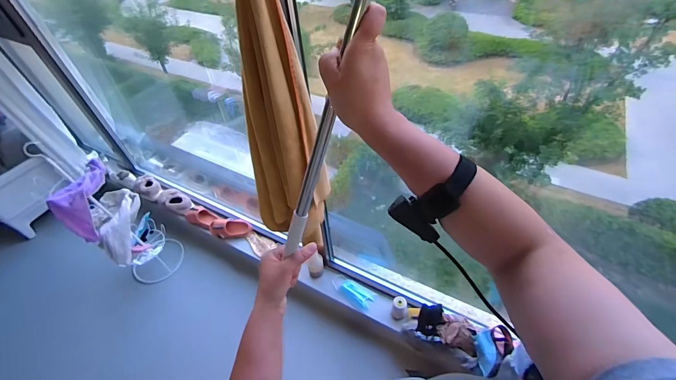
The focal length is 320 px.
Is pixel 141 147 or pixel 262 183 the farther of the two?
pixel 141 147

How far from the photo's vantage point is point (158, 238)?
1.814 metres

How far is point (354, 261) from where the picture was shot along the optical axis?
5.577ft

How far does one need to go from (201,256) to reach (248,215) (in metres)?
0.529

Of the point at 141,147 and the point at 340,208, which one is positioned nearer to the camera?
the point at 340,208

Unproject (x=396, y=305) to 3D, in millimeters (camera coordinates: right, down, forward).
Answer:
(257, 506, 1393)

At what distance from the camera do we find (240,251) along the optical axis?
1.861 m

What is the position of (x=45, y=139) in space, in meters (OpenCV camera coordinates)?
(-1.634, -0.283, 1.777)

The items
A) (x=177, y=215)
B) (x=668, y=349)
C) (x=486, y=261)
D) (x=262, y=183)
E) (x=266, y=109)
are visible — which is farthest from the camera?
(x=177, y=215)

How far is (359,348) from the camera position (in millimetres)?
1623

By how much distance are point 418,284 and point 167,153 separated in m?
1.916

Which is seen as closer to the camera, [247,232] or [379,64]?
[379,64]

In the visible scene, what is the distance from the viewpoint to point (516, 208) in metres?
0.366

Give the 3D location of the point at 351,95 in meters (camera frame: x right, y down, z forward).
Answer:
(0.016, -0.108, 0.364)

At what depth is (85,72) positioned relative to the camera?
191.2 cm

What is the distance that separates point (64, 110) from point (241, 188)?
4.417 ft

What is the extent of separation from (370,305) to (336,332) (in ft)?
1.063

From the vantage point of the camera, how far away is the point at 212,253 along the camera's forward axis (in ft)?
6.839

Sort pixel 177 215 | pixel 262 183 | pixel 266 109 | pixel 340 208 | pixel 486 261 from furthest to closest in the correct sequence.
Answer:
1. pixel 177 215
2. pixel 340 208
3. pixel 262 183
4. pixel 266 109
5. pixel 486 261

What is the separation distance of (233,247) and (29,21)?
1453 mm

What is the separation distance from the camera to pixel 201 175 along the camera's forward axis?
2100mm

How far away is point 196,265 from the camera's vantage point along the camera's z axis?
6.987 feet

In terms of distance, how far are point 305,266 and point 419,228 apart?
4.204 feet
